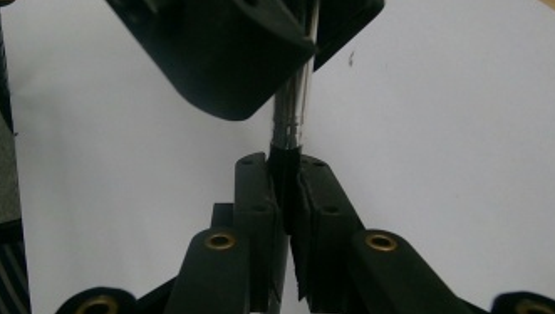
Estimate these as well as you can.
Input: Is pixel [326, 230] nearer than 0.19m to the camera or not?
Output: yep
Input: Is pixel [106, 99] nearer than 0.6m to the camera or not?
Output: yep
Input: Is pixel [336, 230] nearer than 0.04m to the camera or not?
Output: nope
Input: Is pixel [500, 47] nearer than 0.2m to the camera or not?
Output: nope
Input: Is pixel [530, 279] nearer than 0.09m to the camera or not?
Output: nope
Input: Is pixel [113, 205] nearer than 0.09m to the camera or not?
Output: nope
